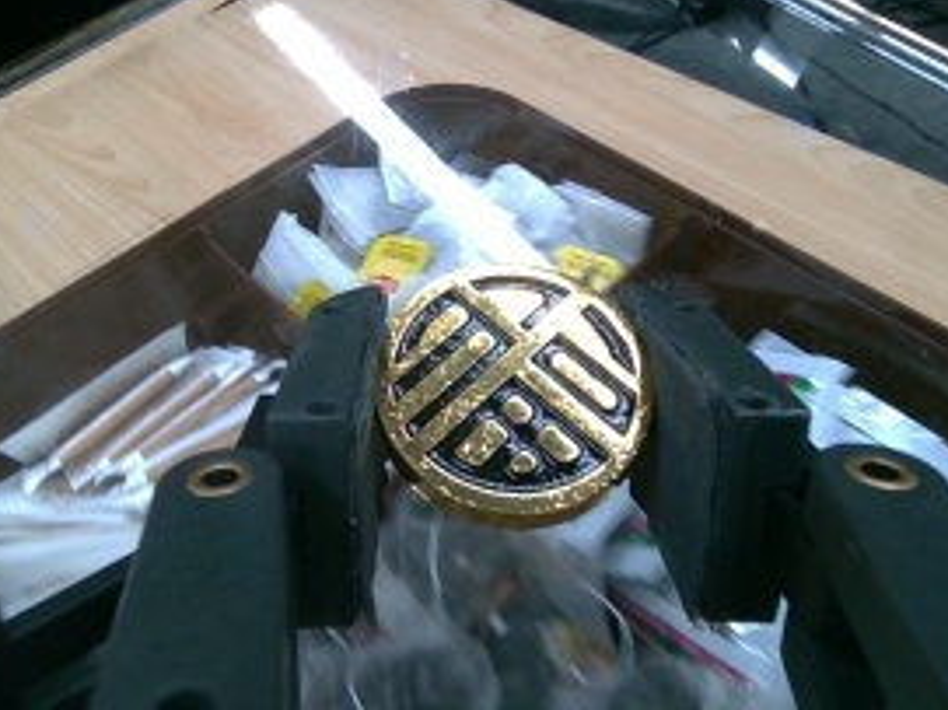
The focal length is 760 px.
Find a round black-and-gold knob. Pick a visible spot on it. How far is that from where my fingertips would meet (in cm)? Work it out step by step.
Where the fingertips would meet: at (496, 334), depth ≈ 11.2 cm
Round black-and-gold knob: at (512, 400), depth ≈ 8.8 cm
Forward = object depth - fingertip depth = 8.8 - 11.2 = -2.4 cm
Right of the fingertips ≈ 0.0 cm
Down from the fingertips ≈ 0.6 cm
Distance = sqrt(forward^2 + right^2 + down^2) = sqrt((-2.4)^2 + 0.0^2 + 0.6^2) = 2.5 cm
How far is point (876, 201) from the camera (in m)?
0.341
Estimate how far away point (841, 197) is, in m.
0.344
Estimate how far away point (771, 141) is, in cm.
37.2
